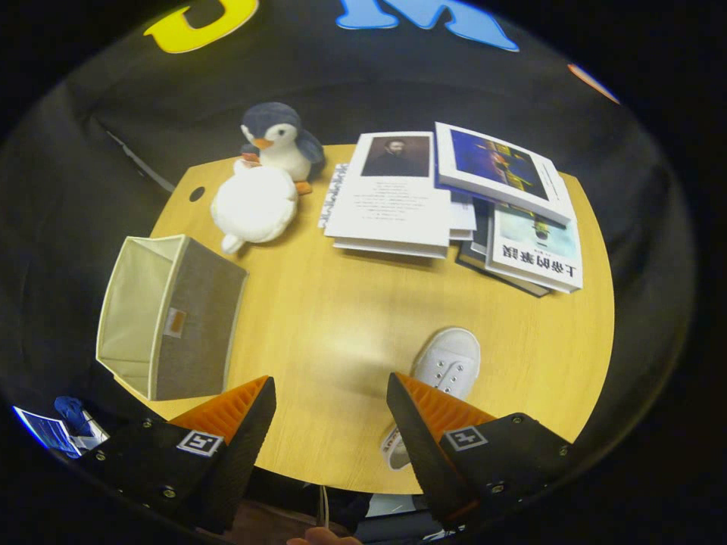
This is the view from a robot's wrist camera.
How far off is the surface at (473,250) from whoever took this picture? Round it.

0.33 meters

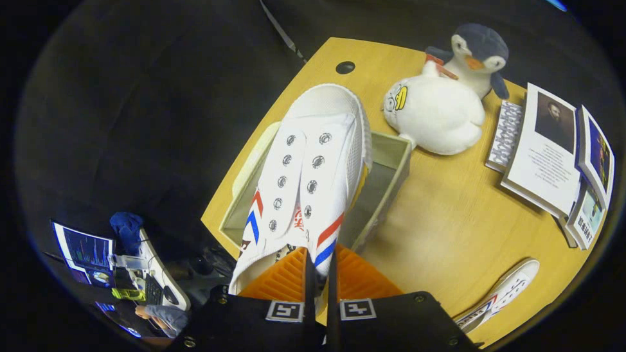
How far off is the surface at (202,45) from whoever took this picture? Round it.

0.57 meters

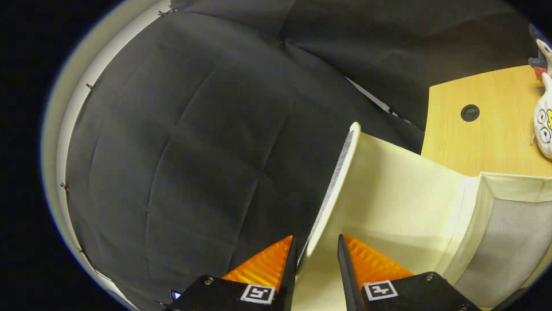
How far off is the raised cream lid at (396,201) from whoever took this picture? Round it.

0.14 meters

